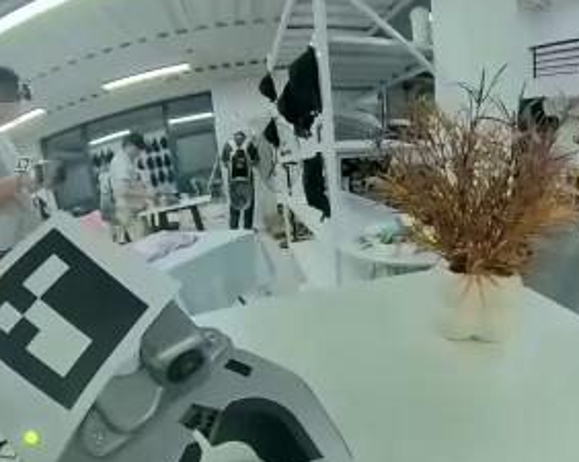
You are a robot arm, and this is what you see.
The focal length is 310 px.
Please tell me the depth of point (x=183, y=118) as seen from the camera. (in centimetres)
Its depth is about 535.4 centimetres.

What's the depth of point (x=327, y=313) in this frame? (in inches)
Estimated at 16.3 inches.

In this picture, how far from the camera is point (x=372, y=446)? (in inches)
Maybe 7.5 inches.

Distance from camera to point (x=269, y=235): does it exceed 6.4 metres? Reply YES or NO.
NO

